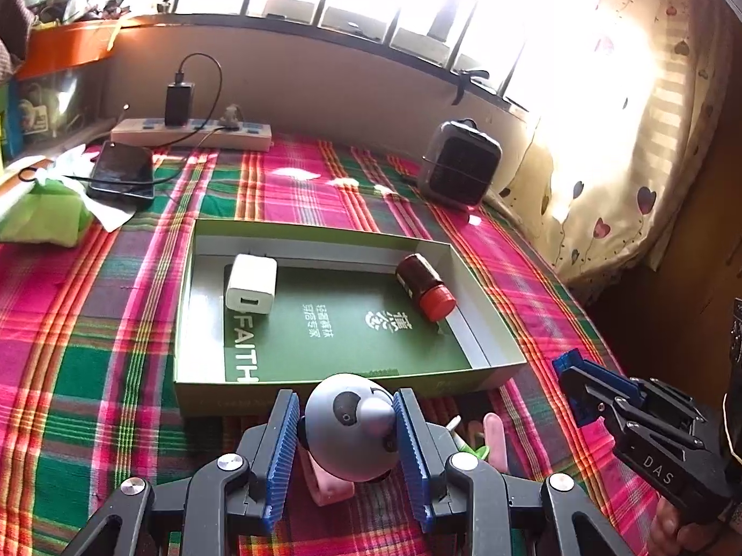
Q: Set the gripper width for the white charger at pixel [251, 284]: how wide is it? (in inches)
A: 1.3 in.
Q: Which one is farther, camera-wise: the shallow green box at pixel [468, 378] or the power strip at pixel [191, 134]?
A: The power strip.
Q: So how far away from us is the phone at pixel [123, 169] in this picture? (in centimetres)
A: 28.2 cm.
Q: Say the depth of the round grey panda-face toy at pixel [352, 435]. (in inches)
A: 4.4 in.
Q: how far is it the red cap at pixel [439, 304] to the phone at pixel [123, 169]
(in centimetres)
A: 35.7 cm.
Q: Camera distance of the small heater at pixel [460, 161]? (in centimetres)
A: 44.6 cm.
